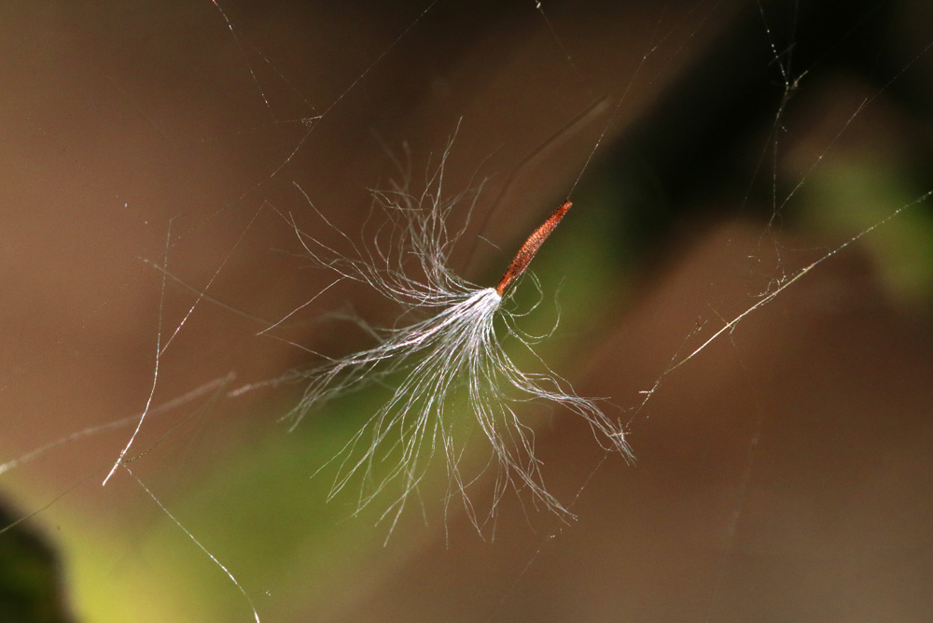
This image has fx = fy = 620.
i need the depth for the brown seed body
Reply in plain English. From the viewpoint of this photo, the brown seed body is 3.6cm away.
Teleop here, how wide is the dandelion-like seed so I can set the jaws? Reply in plain English. In reality, the dandelion-like seed is 2.1cm wide.
Distance between the dandelion-like seed seen at (440, 362) and the brown seed body seen at (531, 247) please
Reply in plain English. A straight line from the dandelion-like seed seen at (440, 362) to the brown seed body seen at (531, 247) would be 0.9cm long.
